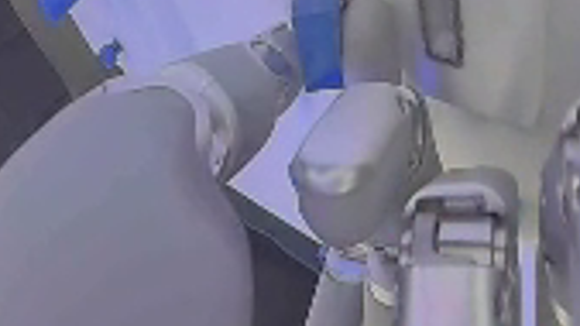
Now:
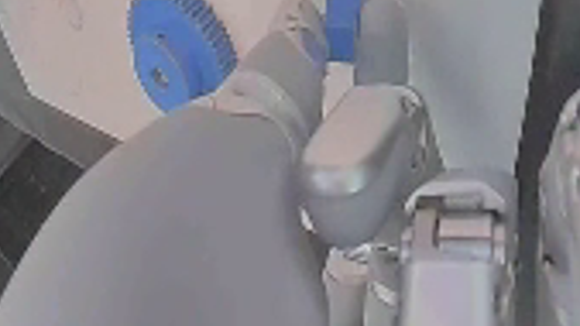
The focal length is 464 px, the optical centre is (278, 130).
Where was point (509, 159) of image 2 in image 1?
out of view
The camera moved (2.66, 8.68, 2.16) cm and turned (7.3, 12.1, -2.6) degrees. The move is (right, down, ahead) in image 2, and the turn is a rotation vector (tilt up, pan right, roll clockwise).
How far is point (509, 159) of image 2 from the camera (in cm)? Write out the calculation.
Match in image 1: out of view, so can't triangulate
Estimated depth ≈ 14.1 cm
